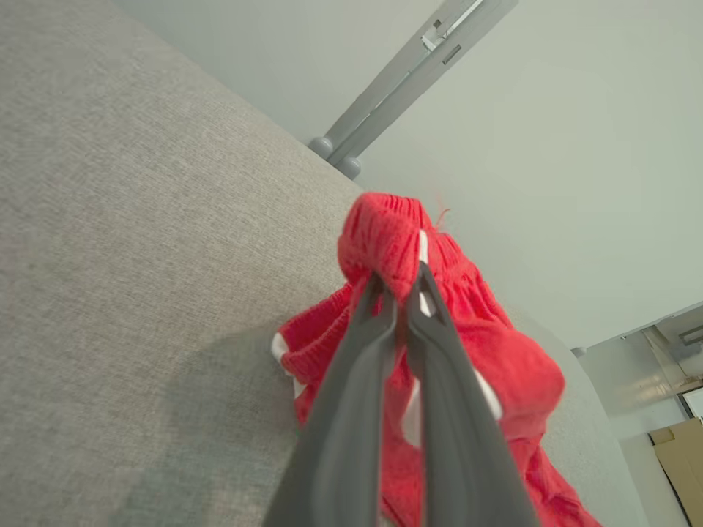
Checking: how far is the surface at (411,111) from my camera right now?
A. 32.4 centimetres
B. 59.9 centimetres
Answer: B
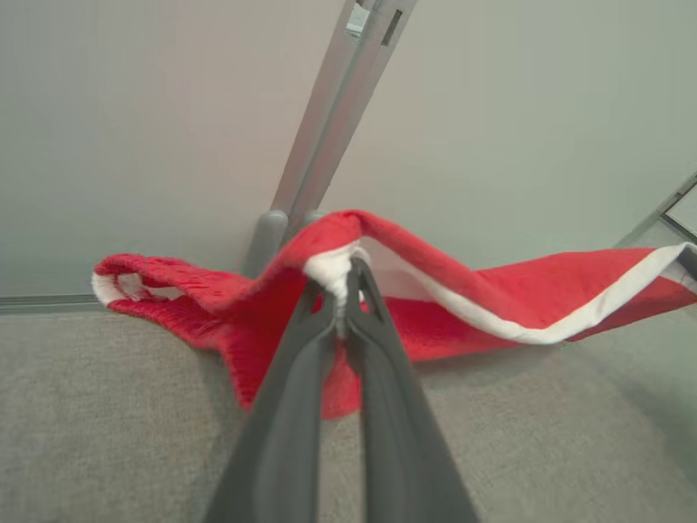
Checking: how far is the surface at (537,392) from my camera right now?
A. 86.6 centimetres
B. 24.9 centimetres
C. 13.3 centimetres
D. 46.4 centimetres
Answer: B
